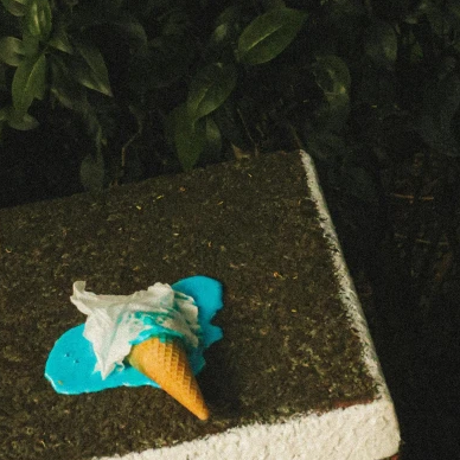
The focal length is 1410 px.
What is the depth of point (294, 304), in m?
1.48
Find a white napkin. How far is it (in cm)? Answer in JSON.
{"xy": [126, 323], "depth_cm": 141.7}
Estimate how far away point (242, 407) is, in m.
1.36
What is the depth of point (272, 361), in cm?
141.0
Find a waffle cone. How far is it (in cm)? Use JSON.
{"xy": [170, 372], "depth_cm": 135.4}
